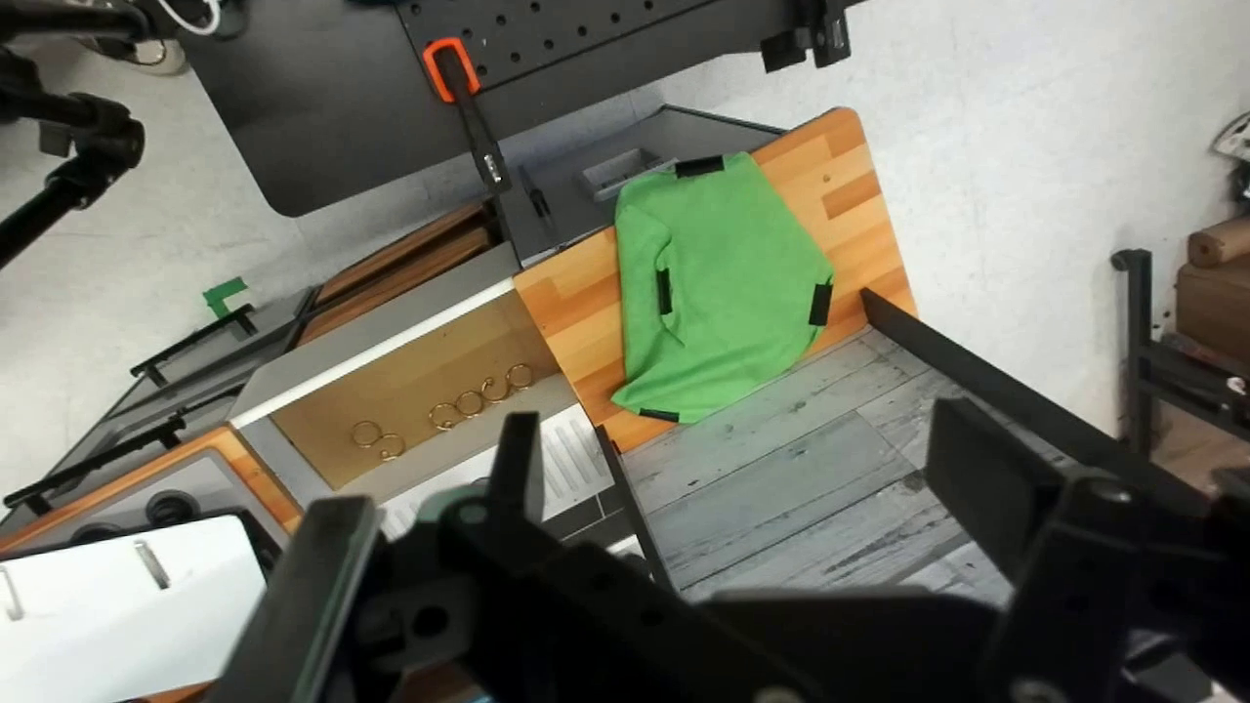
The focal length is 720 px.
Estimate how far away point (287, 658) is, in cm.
8.3
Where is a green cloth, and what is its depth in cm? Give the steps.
Pixel: (709, 227)
Endpoints: (721, 407), (725, 157)
Apparent span = sqrt((725 - 721)^2 + (407 - 157)^2) = 250 px
True span ≈ 27.1 cm
Distance from the camera = focal length * true span / apparent span = 720 * 27.1 / 250 = 78.0 cm
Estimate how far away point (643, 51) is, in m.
0.53
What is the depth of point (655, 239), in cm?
72.5
